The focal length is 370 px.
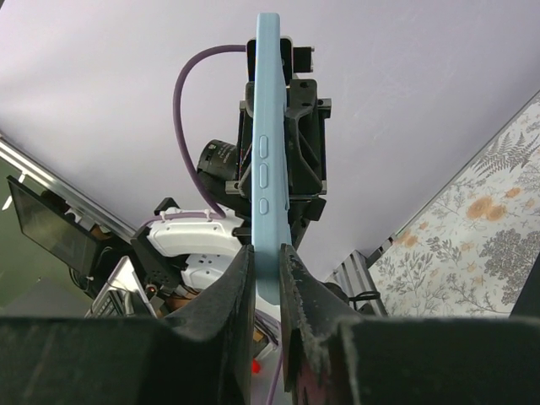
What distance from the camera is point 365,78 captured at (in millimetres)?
744

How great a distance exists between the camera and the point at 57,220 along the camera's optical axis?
0.731 m

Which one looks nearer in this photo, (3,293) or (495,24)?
(495,24)

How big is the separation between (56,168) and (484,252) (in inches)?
34.44

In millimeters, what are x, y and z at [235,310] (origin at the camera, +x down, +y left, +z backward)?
(24, 8, -82)

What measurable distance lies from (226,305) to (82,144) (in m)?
0.854

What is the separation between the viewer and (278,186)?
0.152 m

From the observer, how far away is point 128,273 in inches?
31.87

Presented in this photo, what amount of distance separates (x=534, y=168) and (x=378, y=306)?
326mm

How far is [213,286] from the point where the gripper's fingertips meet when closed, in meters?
0.053

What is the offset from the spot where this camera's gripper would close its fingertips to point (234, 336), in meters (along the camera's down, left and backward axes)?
(0.006, 0.006, 0.077)

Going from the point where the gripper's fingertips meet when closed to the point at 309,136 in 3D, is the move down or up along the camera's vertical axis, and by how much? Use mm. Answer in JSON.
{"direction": "up", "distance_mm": 73}

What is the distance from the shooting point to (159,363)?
0.037 metres

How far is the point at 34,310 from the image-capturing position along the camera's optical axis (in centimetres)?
228.5

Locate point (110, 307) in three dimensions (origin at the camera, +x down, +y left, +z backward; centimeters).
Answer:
(24.6, 37.5, -84.8)

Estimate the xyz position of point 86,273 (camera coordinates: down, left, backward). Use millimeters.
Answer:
(177, 456, -899)

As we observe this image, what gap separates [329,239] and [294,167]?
2.129ft

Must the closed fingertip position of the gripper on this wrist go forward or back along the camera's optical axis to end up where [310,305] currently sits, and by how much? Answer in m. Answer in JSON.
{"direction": "back", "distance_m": 0.065}

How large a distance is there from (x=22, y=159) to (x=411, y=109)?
859 millimetres

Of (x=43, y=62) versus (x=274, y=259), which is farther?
(x=43, y=62)

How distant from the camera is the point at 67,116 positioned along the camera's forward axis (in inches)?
31.32

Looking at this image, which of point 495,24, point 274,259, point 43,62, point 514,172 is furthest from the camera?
point 43,62

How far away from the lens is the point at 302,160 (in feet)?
0.761

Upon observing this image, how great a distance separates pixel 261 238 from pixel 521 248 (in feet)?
1.519

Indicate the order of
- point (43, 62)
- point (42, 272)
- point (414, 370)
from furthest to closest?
point (42, 272), point (43, 62), point (414, 370)

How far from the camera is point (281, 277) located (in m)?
0.128

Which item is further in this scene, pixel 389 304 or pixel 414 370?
pixel 389 304
